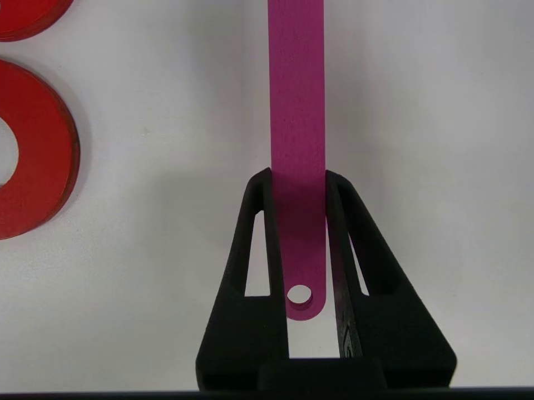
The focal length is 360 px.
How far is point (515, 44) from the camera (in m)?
0.149
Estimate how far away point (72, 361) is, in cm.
15.5
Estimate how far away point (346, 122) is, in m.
0.149
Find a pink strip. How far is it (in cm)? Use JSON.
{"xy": [297, 75], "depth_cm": 10.8}
